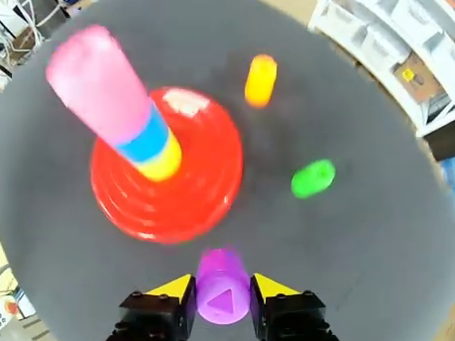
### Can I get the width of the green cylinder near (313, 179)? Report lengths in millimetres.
29 millimeters

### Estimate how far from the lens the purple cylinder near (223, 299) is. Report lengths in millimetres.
90 millimeters

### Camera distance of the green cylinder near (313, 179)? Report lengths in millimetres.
184 millimeters

